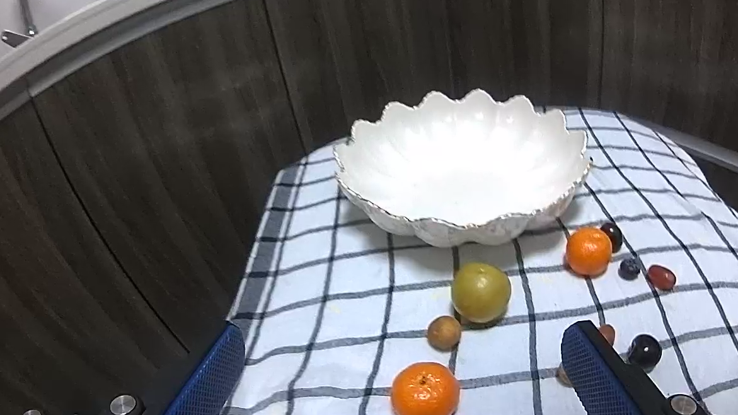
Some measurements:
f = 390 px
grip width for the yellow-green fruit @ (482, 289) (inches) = 1.8
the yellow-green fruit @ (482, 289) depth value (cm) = 28.2
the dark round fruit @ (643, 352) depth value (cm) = 22.7
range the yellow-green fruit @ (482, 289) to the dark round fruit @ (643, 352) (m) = 0.134
